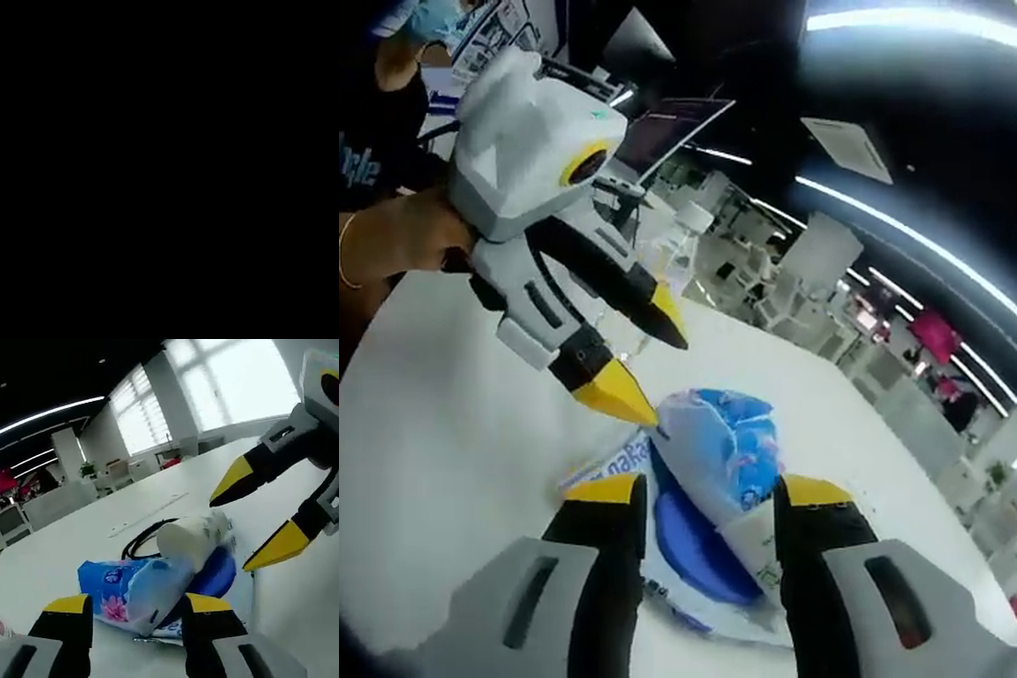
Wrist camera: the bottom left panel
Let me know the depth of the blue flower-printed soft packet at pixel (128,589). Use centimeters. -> 14.8
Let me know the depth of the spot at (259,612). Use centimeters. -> 15.3
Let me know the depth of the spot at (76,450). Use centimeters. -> 508.2
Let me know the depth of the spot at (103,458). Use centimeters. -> 542.8
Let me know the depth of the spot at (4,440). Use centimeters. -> 304.7
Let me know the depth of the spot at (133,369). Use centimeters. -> 315.2
